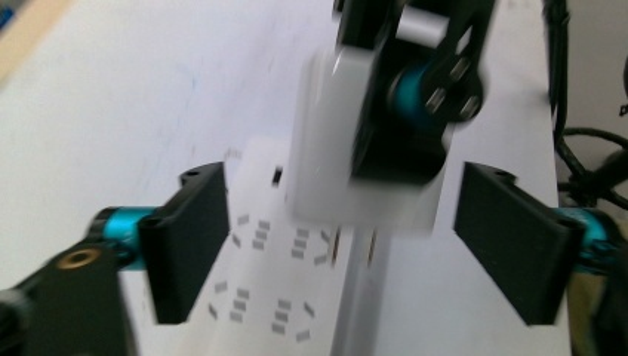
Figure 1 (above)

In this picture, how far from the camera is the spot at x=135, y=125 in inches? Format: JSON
{"result_in": 11.6}
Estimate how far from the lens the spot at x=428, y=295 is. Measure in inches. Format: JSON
{"result_in": 7.9}
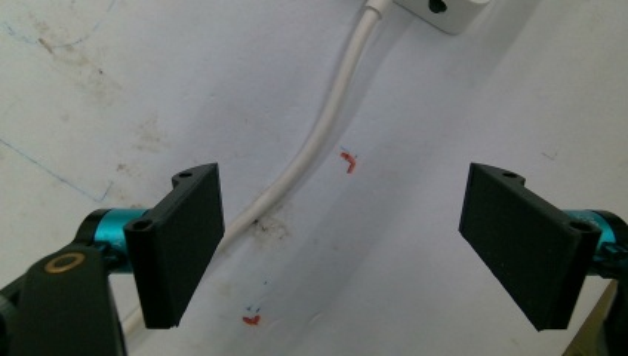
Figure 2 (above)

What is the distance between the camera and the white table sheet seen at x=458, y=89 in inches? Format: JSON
{"result_in": 6.4}
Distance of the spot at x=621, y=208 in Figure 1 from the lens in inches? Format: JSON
{"result_in": 29.0}
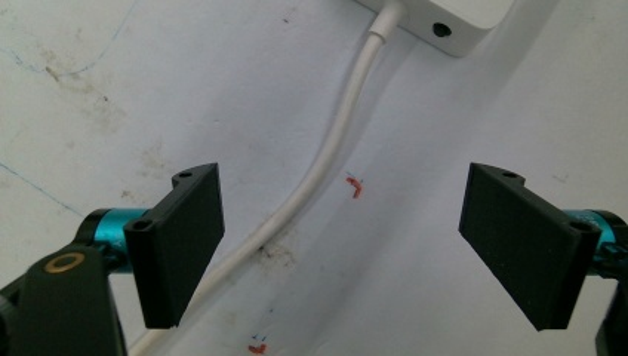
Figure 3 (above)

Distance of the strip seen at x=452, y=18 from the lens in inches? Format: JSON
{"result_in": 5.4}
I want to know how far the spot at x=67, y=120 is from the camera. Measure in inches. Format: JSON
{"result_in": 6.7}
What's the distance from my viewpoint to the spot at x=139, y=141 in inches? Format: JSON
{"result_in": 6.6}
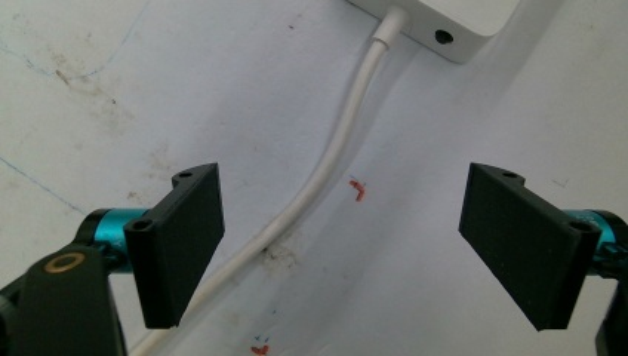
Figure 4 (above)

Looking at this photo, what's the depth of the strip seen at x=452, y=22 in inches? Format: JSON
{"result_in": 5.5}
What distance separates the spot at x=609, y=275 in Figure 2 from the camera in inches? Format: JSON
{"result_in": 2.8}
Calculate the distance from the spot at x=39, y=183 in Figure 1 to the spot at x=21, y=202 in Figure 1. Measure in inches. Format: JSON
{"result_in": 0.8}
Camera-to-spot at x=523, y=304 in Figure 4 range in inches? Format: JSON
{"result_in": 3.1}
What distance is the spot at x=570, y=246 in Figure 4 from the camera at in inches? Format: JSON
{"result_in": 2.6}
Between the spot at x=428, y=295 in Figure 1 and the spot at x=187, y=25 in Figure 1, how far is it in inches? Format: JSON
{"result_in": 14.3}
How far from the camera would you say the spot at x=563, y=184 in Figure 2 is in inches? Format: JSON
{"result_in": 6.3}
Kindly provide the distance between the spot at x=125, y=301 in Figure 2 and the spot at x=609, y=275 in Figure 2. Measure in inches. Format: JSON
{"result_in": 7.7}
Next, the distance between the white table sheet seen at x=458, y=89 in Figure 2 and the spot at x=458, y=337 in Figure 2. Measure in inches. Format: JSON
{"result_in": 4.9}
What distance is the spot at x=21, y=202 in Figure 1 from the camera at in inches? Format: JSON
{"result_in": 10.3}
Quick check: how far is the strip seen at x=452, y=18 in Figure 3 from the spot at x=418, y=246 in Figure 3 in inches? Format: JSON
{"result_in": 4.2}
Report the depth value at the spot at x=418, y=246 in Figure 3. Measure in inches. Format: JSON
{"result_in": 6.3}
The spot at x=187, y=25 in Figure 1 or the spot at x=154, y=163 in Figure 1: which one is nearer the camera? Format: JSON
{"result": "spot at x=154, y=163 in Figure 1"}
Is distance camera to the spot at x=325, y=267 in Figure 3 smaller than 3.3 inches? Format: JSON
{"result": false}
